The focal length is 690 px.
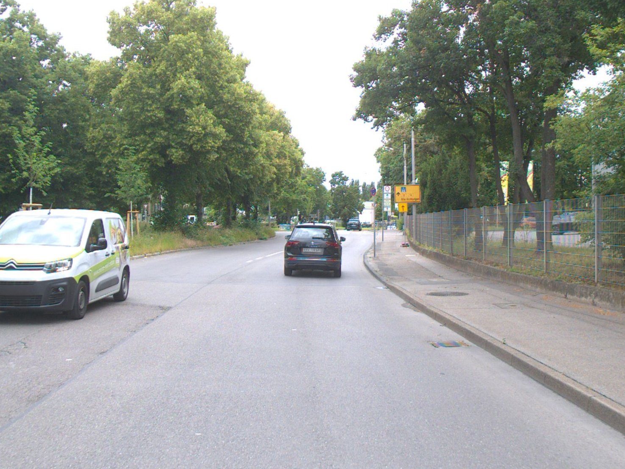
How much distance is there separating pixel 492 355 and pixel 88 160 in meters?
39.2

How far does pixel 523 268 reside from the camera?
16.5 meters

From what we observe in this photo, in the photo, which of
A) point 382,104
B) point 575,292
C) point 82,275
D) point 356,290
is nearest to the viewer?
point 82,275

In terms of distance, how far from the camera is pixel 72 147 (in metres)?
42.0

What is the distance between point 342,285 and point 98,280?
7853 millimetres

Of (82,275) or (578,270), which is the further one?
(578,270)

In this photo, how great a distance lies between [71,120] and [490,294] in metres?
32.7

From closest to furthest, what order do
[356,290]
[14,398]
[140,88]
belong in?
[14,398] < [356,290] < [140,88]

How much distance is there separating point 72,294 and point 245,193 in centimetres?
5438

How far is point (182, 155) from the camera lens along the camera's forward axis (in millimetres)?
38720

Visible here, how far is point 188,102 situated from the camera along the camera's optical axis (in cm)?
4401

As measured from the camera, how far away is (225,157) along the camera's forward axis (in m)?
44.5

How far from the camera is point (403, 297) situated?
15352 millimetres

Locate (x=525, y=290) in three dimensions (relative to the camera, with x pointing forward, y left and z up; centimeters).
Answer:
(1466, -454, -114)

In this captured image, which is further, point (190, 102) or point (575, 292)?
point (190, 102)

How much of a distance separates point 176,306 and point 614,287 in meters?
7.89

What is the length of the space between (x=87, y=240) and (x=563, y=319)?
341 inches

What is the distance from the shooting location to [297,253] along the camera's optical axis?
2055 centimetres

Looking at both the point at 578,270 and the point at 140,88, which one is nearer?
the point at 578,270

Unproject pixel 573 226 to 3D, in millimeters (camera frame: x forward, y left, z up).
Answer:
(13215, -5009, 150)

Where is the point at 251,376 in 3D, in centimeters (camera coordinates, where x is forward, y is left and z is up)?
(705, 63, -139)

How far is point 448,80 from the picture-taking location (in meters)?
23.1

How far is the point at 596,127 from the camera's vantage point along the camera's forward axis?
1270 cm
